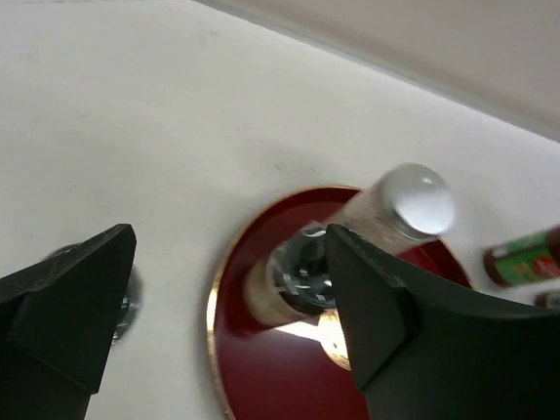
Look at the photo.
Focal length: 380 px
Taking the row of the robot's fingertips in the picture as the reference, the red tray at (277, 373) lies below it.
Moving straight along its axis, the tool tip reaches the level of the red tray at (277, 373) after 0.009 metres.
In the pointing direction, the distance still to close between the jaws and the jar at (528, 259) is 0.121 metres.
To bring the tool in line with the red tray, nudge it right.
